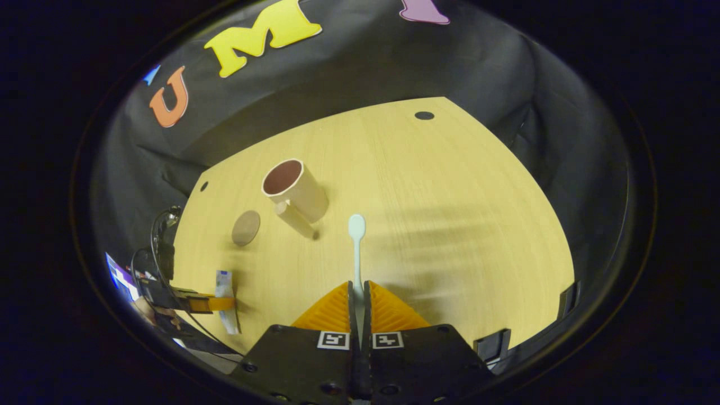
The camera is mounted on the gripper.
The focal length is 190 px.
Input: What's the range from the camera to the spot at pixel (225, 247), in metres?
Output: 0.359 metres
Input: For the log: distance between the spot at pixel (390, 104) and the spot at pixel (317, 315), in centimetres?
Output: 64.4 centimetres
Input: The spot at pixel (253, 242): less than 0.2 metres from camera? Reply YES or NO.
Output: NO
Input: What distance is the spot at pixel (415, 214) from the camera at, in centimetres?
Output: 28.2 centimetres
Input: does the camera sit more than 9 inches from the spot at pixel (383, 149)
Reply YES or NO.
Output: YES
